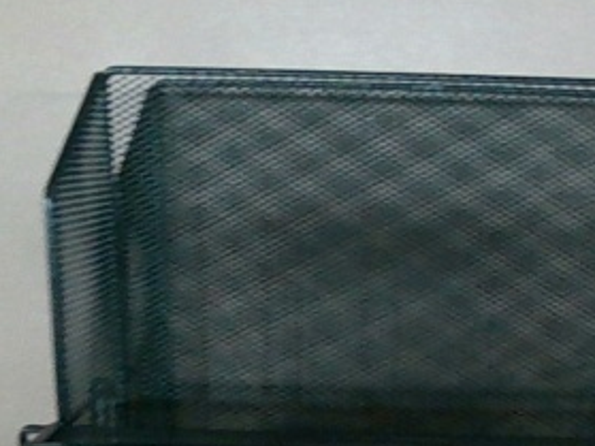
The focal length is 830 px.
Q1. What's the camera depth reading for pixel 156,237? A rough figure will do.
A1. 425 millimeters

Q2. What distance is pixel 237,94 from the camera at? A rough figure will do.
A2. 421 millimeters

Q3. What is the distance between the camera and pixel 416,20? A rough figure will do.
A3. 412 millimeters

Q4. Depth of pixel 210,257 from the viewer? A rough figure will do.
A4. 429 millimeters

